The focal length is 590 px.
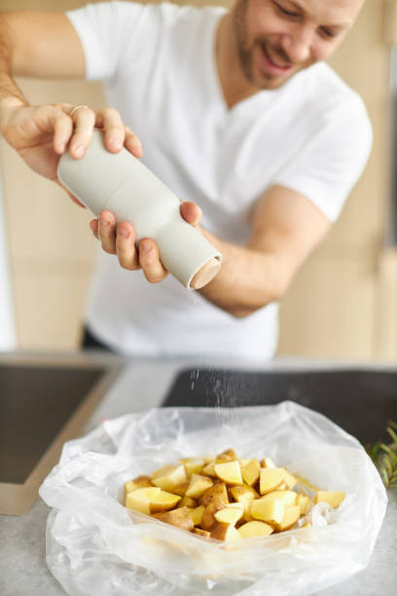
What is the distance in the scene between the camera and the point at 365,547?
20.4 inches

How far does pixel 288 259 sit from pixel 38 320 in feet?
4.20

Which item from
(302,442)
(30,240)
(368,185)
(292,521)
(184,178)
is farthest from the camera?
(30,240)

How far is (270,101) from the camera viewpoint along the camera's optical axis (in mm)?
942

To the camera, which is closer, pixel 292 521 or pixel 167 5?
pixel 292 521

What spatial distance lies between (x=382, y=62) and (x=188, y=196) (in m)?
0.55

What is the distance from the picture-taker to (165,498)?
0.57 metres

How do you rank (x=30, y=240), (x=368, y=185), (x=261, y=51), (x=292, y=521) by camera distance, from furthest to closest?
(x=30, y=240) → (x=368, y=185) → (x=261, y=51) → (x=292, y=521)

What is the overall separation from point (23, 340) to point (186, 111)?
4.40 ft

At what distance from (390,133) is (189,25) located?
631 millimetres

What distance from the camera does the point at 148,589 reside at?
19.8 inches

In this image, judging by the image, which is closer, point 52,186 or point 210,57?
point 210,57

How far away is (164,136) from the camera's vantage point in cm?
98

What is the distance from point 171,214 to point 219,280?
0.28 m

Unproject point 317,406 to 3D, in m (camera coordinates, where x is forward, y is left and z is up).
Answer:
(0.85, -0.17, -0.16)

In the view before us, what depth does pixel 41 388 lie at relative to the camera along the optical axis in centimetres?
101

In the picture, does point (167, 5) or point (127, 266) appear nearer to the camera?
point (127, 266)

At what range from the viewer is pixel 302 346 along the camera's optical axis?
1835mm

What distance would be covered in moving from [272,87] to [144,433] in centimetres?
55

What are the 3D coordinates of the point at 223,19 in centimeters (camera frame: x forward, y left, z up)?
(98, -4, 46)

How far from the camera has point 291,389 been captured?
0.90 meters

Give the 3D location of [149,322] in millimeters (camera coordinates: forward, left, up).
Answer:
(1158, 97, -49)

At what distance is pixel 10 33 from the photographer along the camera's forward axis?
870 mm
